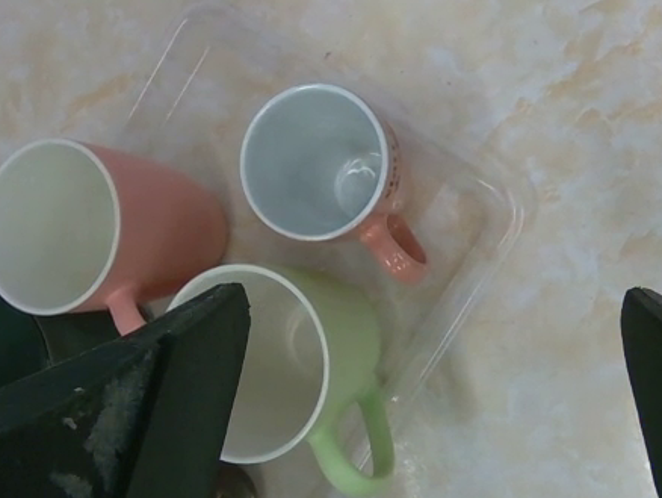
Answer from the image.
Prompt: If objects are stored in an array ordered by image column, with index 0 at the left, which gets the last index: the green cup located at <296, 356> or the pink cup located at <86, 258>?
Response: the green cup

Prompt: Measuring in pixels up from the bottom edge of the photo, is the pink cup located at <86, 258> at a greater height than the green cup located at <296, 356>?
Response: yes

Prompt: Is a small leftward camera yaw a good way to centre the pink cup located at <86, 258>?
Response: yes

